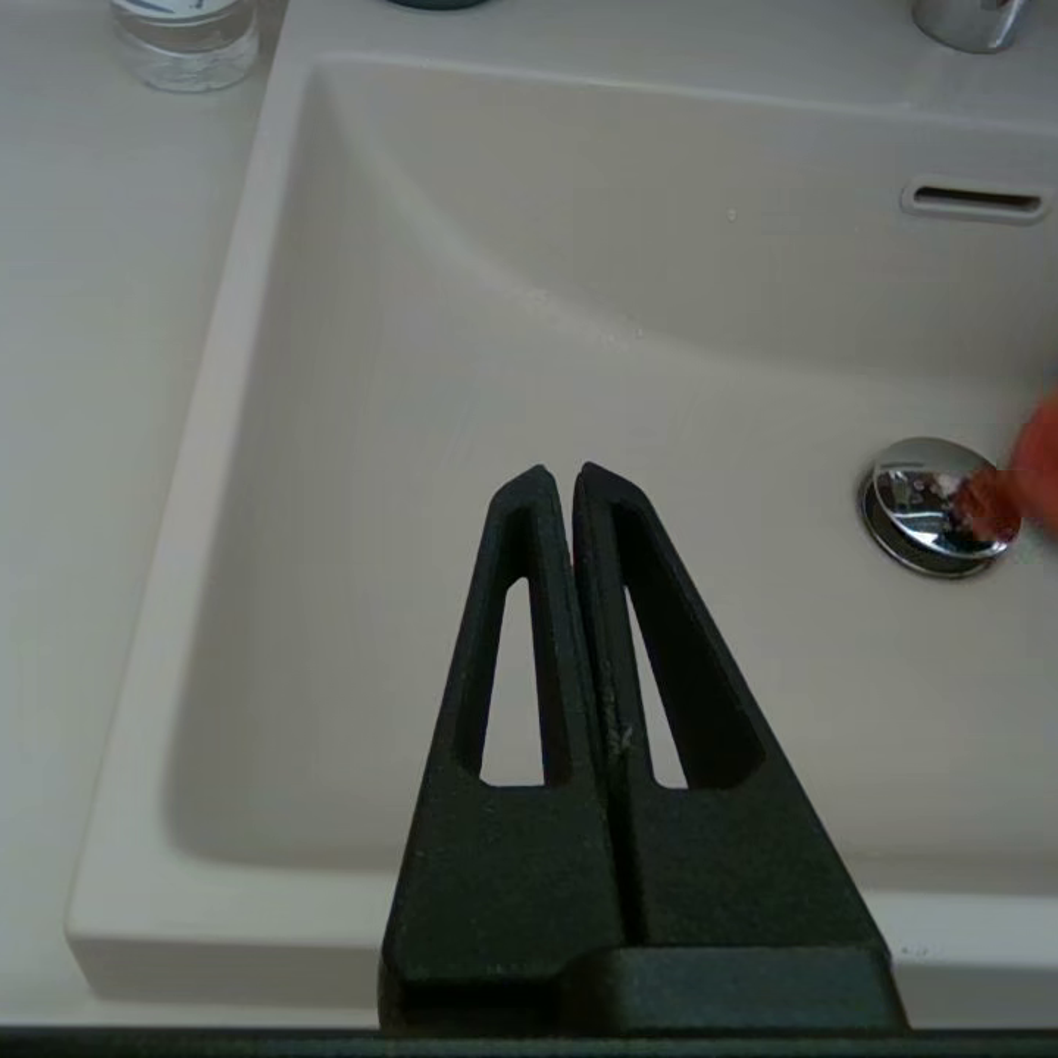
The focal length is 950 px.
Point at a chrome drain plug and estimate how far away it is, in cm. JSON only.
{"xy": [939, 516], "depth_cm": 42.2}
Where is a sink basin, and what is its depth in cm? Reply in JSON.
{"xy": [697, 284], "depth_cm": 44.4}
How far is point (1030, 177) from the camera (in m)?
0.411
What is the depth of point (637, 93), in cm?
38.9
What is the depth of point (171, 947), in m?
0.191
